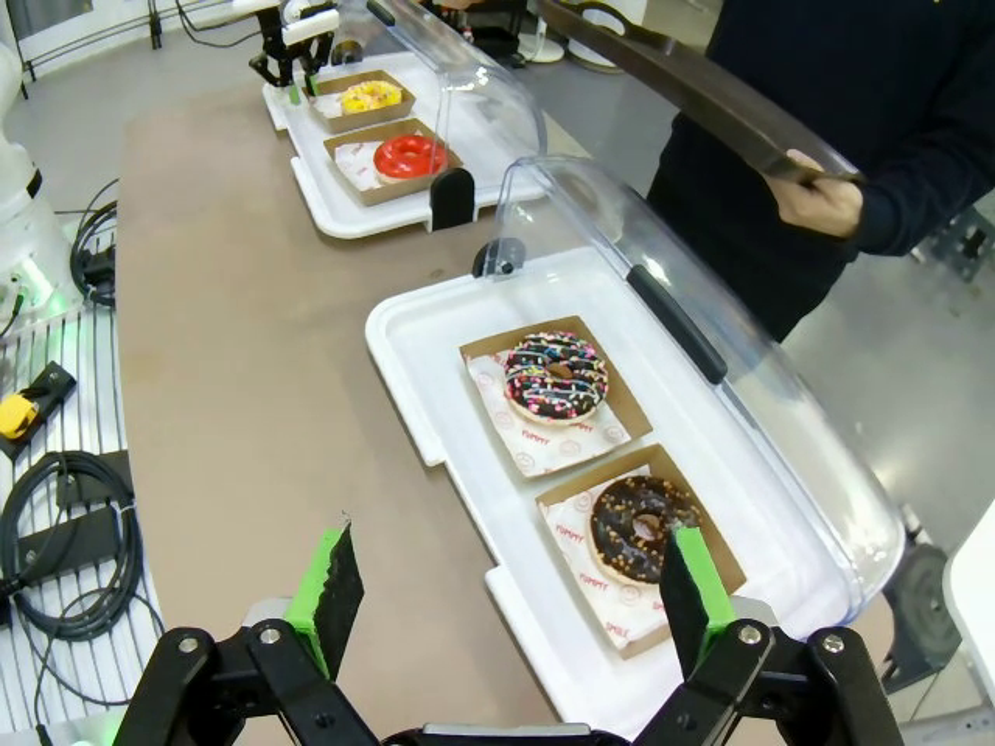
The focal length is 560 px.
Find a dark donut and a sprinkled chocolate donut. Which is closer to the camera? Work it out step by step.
Dark donut: pixel (638, 505), depth ≈ 44.0 cm
Sprinkled chocolate donut: pixel (554, 372), depth ≈ 49.6 cm
Comparison: 44.0 < 49.6
Closer: dark donut
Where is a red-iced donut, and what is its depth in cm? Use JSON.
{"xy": [401, 156], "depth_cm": 66.4}
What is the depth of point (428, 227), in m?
0.64
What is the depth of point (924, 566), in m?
1.01
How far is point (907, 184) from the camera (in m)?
0.43
